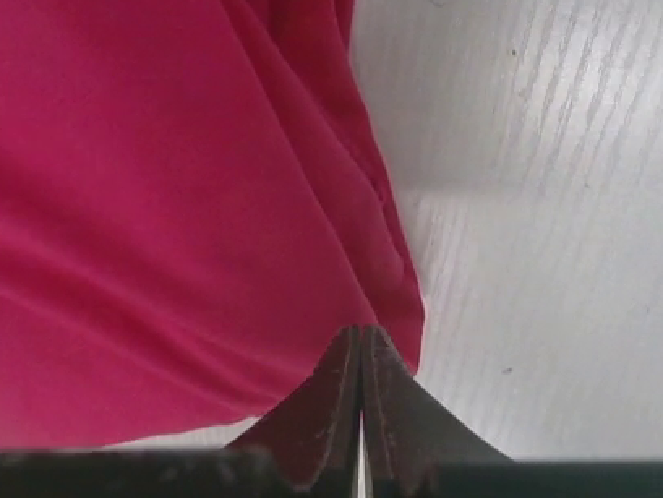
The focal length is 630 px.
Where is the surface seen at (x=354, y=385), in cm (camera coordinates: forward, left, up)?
(10.5, -0.4, -2.3)

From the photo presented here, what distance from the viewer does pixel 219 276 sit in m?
0.141

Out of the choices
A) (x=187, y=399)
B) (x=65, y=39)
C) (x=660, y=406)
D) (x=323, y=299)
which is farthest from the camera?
(x=660, y=406)

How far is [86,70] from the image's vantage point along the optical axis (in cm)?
11.9

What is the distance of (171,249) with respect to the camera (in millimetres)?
138

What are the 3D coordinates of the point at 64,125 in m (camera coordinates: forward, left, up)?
(0.126, 0.052, 0.024)

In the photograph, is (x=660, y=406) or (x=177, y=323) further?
(x=660, y=406)

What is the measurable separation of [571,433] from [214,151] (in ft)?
0.500

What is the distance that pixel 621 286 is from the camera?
181 millimetres

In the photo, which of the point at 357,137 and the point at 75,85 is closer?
the point at 75,85

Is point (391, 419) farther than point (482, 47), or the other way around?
point (482, 47)

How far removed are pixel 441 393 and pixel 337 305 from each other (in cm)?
7.7

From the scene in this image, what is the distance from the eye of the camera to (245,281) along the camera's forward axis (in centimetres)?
14.1

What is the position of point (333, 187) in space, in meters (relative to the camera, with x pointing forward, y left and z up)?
(0.155, -0.001, 0.015)

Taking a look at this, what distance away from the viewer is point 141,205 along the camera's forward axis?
134mm

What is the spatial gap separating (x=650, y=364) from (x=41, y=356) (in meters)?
0.175

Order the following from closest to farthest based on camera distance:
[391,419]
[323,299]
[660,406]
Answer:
[391,419] < [323,299] < [660,406]

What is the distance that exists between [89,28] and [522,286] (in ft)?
0.437

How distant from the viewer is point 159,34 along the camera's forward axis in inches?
4.76

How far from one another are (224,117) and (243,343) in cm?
5.2

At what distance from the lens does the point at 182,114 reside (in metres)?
0.127

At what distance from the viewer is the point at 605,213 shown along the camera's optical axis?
0.568 ft

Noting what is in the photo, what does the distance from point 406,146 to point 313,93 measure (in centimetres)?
3.1
